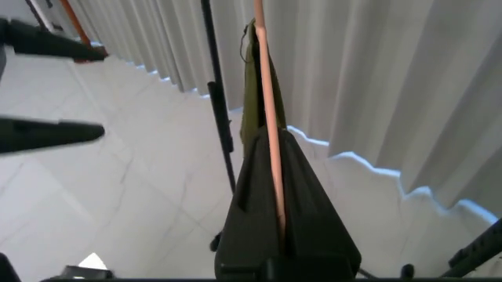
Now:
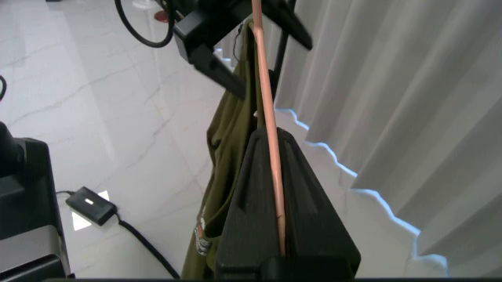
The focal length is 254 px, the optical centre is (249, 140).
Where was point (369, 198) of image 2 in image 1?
[347, 160]
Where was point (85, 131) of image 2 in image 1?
[46, 206]
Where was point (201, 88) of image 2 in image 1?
[151, 117]
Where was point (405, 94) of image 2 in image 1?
[343, 57]
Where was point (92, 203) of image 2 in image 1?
[82, 277]
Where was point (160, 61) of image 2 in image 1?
[99, 103]
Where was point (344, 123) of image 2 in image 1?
[299, 101]
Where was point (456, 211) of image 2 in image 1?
[421, 144]
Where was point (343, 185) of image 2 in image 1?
[319, 157]
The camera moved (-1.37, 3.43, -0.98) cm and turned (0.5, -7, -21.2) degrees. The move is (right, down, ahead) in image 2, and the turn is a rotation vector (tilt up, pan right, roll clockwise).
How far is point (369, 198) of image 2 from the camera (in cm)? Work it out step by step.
Same point in image 1: (347, 160)
Lens distortion: small
Corrected for the turn = (347, 160) rotated by (-0.5, 7, 21.2) degrees = (369, 205)
Shift in y = 205 - 198 = 7 px, too small to triangulate
Depth: about 140.5 cm
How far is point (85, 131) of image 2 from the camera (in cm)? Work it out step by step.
Same point in image 1: (46, 206)
Lens distortion: small
Corrected for the turn = (46, 206) rotated by (-0.5, 7, 21.2) degrees = (83, 137)
Shift in y = 137 - 131 = 6 px, too small to triangulate
Depth: about 152.6 cm
